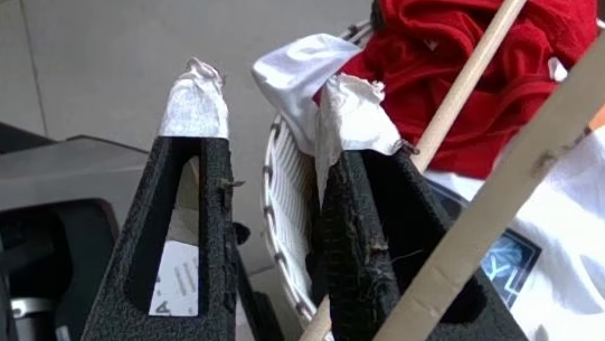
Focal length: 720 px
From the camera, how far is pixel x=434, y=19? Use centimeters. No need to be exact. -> I'd estimate 55 cm.
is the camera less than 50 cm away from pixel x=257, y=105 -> no
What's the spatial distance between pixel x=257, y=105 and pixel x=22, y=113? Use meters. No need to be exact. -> 0.38 m or so.
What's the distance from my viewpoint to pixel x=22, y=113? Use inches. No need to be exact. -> I'd say 43 in.
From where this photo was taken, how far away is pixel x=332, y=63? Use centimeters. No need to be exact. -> Roughly 64 cm from the viewpoint.
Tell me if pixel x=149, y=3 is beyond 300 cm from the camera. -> no
